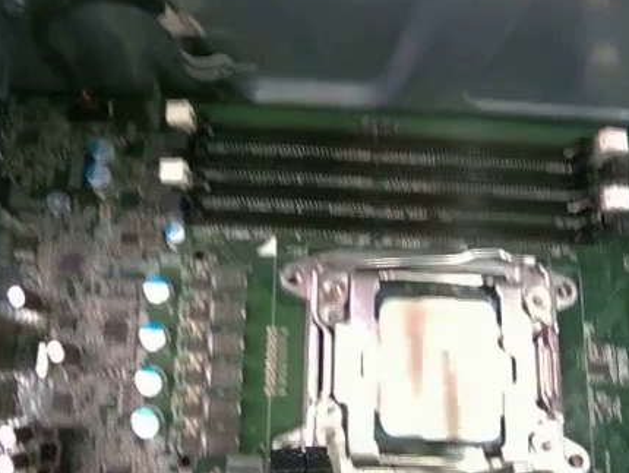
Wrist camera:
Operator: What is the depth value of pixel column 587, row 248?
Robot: 213mm.
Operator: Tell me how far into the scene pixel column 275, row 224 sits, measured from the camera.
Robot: 200mm.
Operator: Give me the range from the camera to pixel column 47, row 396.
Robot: 178mm.
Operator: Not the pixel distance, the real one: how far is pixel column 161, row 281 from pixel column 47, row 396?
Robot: 52mm.
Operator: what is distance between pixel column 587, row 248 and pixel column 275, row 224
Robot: 111mm.
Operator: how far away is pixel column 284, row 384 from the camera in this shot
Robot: 188mm.
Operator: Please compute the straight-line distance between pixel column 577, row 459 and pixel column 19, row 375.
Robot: 183mm.
